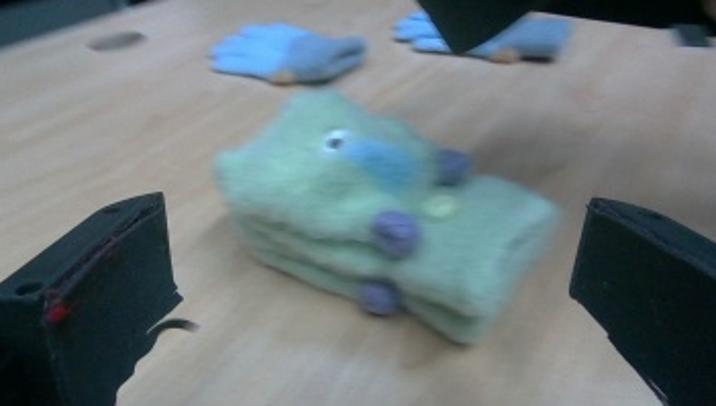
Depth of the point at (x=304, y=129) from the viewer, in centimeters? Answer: ~16.7 centimeters.
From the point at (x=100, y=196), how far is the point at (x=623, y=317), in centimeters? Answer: ~22.8 centimeters.
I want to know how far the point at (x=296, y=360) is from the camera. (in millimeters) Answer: ~149 millimeters.
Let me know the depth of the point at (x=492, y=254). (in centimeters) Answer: ~14.4 centimeters.
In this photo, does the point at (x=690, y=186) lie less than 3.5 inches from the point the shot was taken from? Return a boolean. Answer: False
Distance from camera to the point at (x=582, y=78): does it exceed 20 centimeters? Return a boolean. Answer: True
